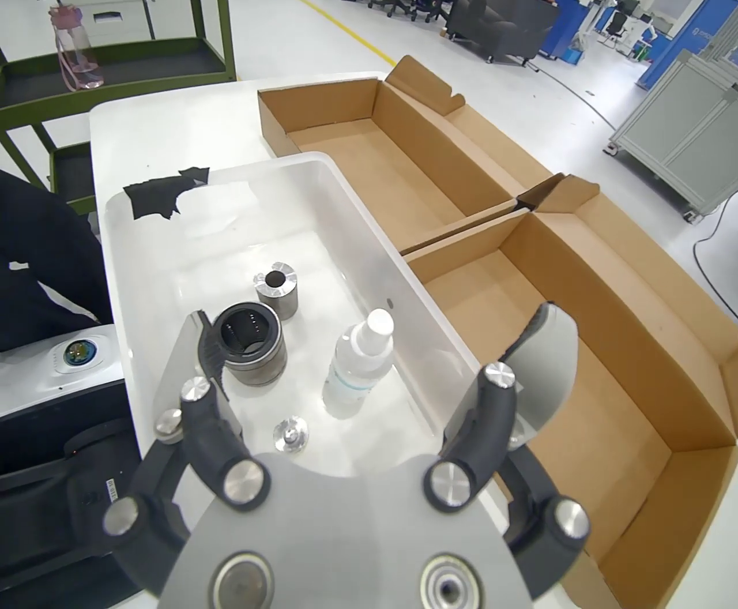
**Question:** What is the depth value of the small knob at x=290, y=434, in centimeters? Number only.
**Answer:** 22.6

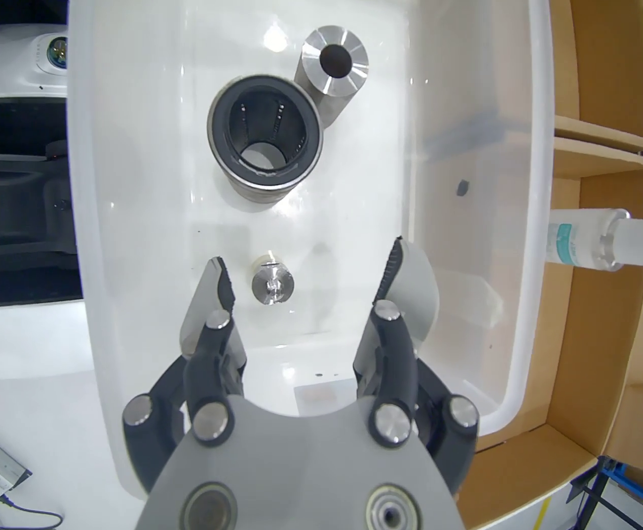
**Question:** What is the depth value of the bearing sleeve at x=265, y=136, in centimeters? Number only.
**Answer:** 15.3

